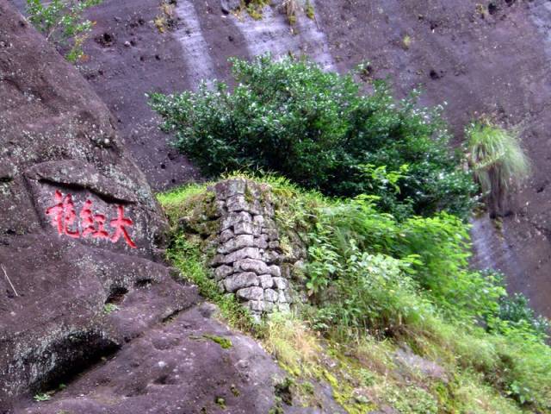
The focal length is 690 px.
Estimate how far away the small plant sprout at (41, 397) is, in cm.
394.9
